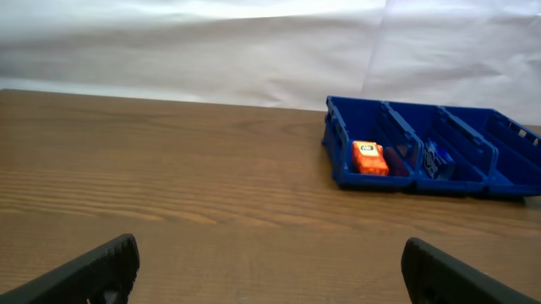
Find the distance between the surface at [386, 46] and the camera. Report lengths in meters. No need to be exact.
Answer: 0.54 m.
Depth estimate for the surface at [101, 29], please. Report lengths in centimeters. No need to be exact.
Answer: 53 cm.
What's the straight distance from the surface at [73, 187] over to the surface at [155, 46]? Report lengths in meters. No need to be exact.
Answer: 0.33 m.
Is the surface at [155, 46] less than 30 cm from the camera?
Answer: No.
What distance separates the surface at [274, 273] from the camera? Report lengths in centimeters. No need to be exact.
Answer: 27 cm.
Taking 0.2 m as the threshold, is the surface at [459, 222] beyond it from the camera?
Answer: Yes.
